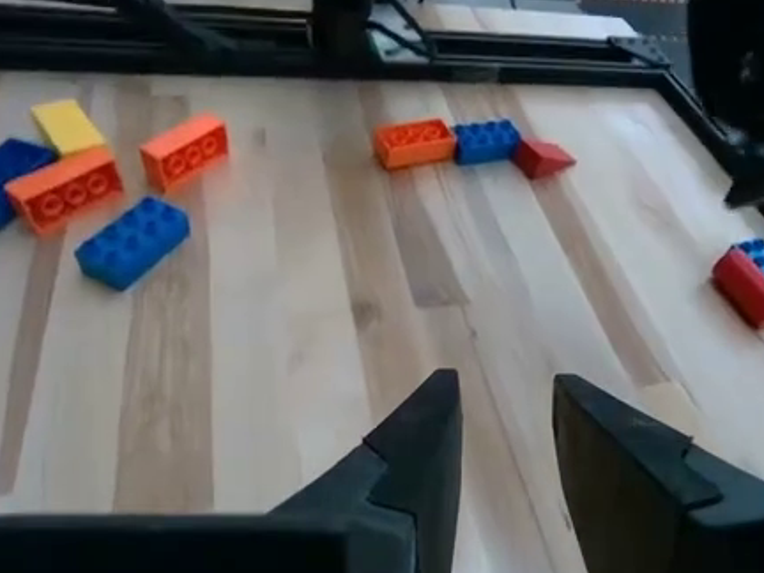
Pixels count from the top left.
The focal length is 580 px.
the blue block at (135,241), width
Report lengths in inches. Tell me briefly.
I'd estimate 1.5 inches.
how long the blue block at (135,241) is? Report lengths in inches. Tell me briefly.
2.7 inches or so.
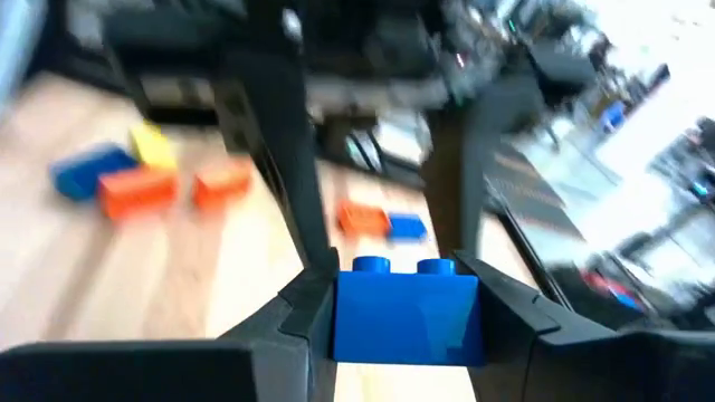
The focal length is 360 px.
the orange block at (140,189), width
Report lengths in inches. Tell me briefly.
I'd estimate 1.6 inches.
